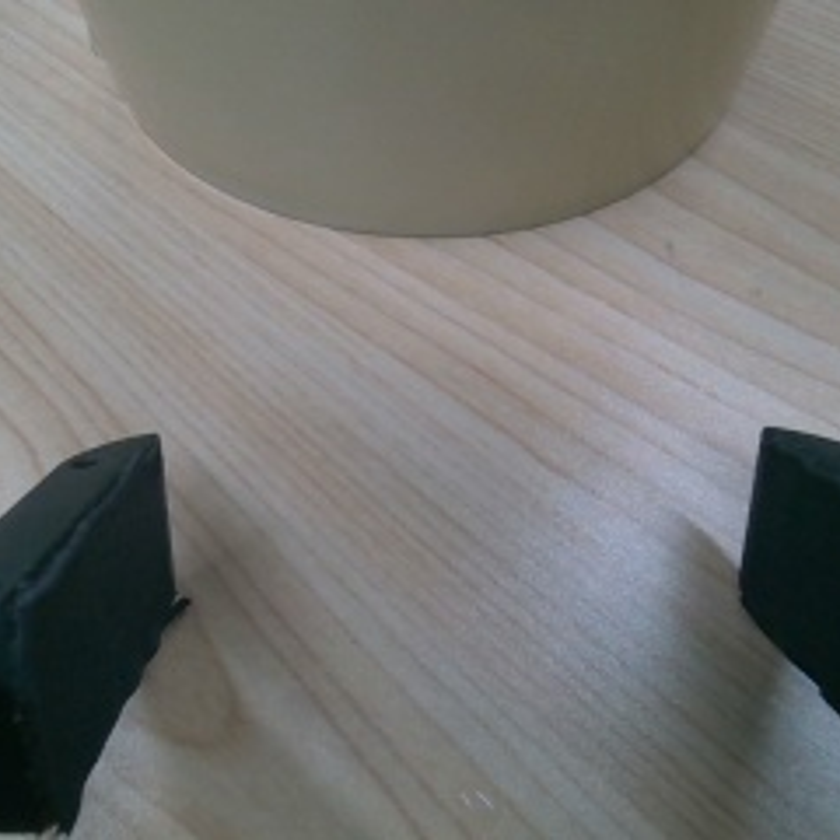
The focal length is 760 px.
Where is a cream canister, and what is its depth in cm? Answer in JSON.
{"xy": [425, 106], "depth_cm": 9.6}
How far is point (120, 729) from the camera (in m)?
0.10
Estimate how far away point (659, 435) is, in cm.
11.6
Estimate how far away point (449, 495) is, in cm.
11.1
